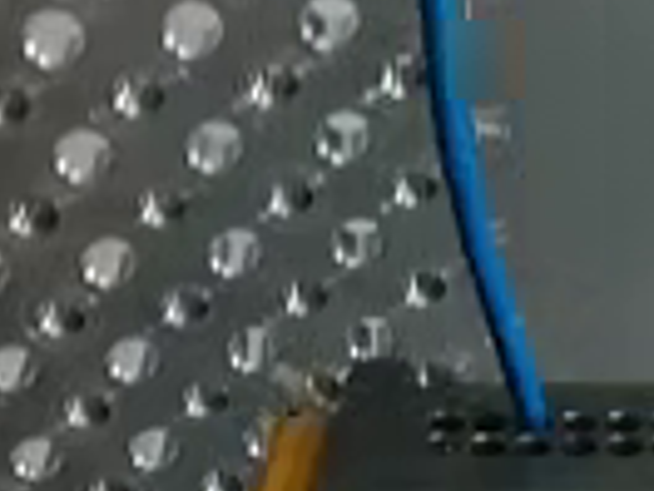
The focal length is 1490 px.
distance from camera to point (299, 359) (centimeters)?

25.9 centimeters

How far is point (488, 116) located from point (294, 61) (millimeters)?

31 millimeters

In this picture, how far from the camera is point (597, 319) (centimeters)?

25.3 centimeters

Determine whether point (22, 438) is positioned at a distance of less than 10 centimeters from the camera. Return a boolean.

false

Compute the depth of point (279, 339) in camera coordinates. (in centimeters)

25.7 centimeters

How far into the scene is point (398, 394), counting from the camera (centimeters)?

13.0 centimeters

